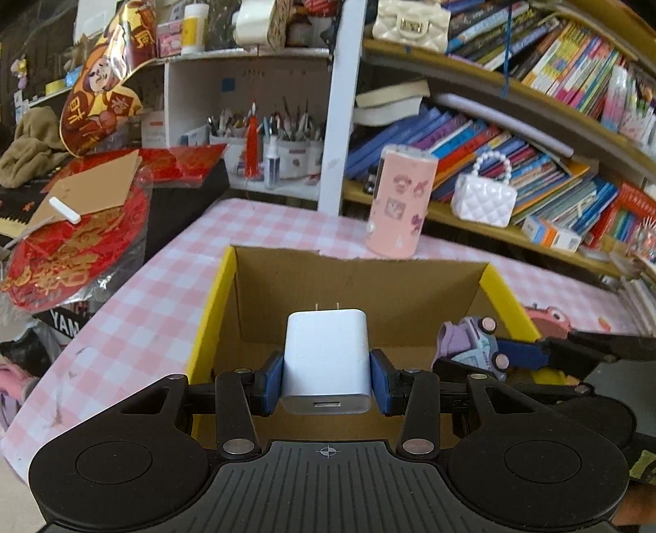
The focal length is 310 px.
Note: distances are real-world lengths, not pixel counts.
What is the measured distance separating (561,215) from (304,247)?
0.561 metres

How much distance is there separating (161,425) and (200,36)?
71.1 centimetres

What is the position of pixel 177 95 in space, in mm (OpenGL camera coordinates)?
(-354, 433, -550)

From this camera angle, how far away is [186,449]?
0.180ft

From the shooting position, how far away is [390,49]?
0.379m

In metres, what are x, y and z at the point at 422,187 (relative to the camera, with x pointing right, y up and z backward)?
(0.126, 0.129, -0.391)

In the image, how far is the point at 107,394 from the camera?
0.723ft

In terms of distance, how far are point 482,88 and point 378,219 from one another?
365 millimetres

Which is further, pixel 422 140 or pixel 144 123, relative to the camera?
pixel 144 123

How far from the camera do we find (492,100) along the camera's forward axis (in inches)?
18.24

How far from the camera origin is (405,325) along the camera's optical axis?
0.296m

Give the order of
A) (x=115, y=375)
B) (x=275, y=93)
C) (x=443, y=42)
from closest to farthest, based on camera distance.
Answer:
(x=115, y=375)
(x=443, y=42)
(x=275, y=93)

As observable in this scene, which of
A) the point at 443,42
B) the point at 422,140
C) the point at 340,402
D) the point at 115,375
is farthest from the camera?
the point at 422,140

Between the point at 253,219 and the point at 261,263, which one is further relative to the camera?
the point at 253,219

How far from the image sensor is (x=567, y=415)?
0.086 m

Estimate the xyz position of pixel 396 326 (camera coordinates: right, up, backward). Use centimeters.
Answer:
(6.5, -4.5, -29.7)

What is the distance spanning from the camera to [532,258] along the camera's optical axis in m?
0.568

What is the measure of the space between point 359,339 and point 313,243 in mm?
349

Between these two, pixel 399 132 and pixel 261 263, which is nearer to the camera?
pixel 261 263

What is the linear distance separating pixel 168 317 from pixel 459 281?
1.012 ft

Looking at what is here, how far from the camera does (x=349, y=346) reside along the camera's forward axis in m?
0.131

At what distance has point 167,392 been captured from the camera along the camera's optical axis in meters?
0.082

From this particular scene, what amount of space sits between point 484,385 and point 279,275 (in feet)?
0.635
